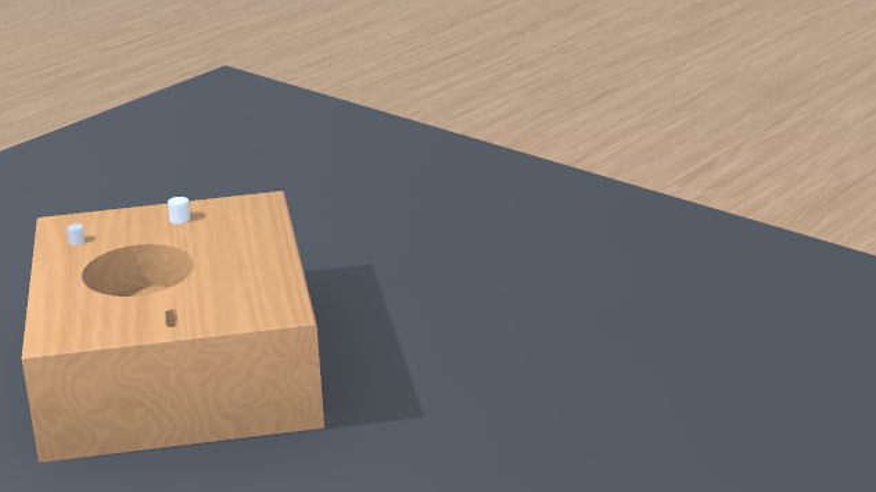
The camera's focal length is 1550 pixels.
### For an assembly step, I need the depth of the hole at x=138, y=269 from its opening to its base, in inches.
0.7in.

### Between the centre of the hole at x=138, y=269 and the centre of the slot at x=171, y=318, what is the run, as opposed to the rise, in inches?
1.6in.

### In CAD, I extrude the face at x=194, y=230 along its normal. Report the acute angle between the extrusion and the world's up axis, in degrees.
0 deg.

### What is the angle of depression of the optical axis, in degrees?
27 deg.

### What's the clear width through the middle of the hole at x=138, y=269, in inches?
1.6in.

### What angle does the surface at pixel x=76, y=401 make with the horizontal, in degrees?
90 deg.

